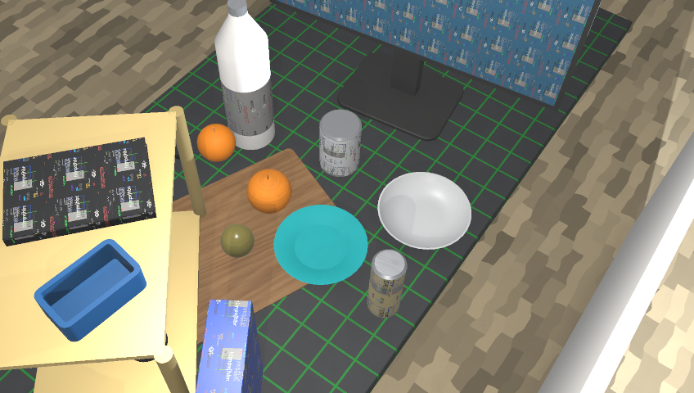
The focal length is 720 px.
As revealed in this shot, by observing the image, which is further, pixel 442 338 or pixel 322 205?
pixel 442 338

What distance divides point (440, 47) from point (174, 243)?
0.584m

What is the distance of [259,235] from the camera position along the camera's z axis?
1.245 meters

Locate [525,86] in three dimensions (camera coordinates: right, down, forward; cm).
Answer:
(31.5, -19.4, 126.6)

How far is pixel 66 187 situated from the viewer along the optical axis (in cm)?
94.9

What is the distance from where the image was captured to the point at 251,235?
3.919 feet

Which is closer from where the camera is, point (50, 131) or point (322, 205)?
point (50, 131)

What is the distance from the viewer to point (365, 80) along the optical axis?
1458 mm

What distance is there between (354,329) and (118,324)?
0.414 metres

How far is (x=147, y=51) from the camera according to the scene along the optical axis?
7.897 ft

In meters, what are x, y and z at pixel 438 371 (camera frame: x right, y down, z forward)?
(0.227, 0.434, 1.785)

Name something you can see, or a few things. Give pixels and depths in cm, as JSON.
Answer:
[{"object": "can", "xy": [340, 142], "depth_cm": 124.1}, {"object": "plate", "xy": [321, 244], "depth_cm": 123.3}, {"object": "bottle", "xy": [245, 78], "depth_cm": 120.3}]

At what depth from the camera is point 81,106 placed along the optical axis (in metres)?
2.256

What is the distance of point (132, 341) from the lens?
84.3 centimetres

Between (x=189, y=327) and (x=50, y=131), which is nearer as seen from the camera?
(x=50, y=131)

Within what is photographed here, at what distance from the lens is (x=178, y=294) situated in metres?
1.164

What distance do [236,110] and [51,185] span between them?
1.315 feet

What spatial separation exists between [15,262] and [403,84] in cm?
80.7
